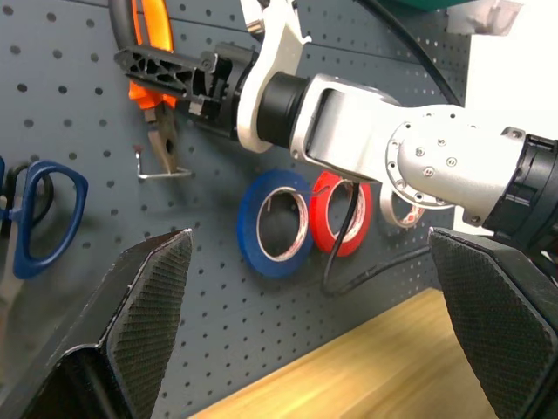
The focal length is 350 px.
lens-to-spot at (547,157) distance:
174mm.
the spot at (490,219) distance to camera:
191mm.
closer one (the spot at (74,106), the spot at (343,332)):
The spot at (74,106).
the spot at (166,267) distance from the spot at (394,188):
158mm.
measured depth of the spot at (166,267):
84mm.
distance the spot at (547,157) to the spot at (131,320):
205mm.
